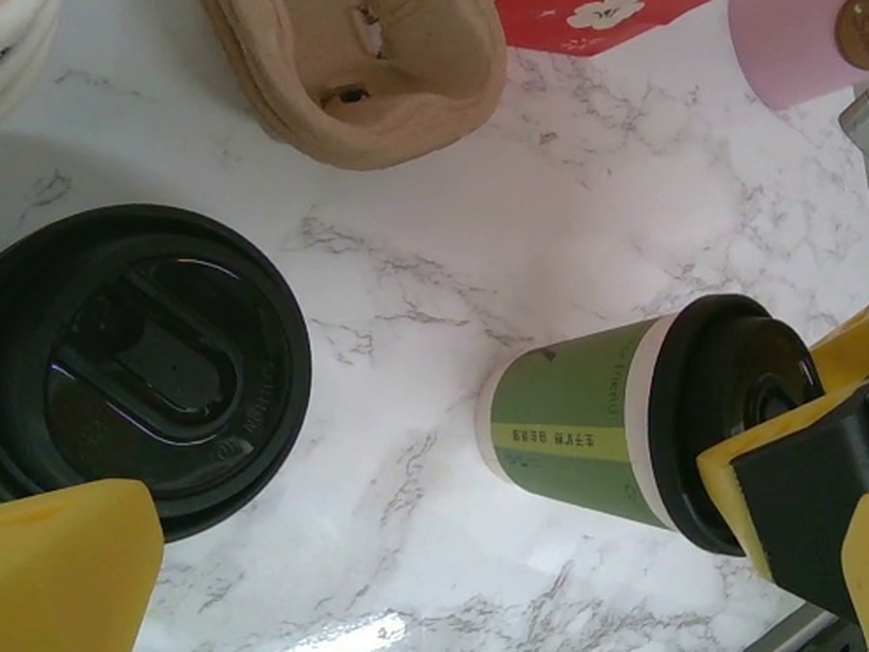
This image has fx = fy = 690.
Is the robot's tool lined up with the black lid located at (132, 346), allowing 5 centimeters of error? Write 1 for yes and 0 for no.
0
How far ahead of your fingertips is the black lid located at (132, 346), counting only the way the gripper faces?
6.7 centimeters
